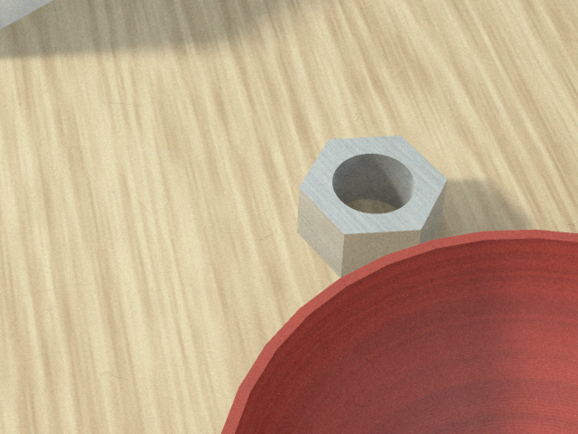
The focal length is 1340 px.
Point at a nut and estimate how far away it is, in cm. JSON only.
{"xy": [371, 179], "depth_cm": 41.2}
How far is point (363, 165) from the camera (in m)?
0.407
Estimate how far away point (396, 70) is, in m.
0.459
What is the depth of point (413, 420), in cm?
35.1
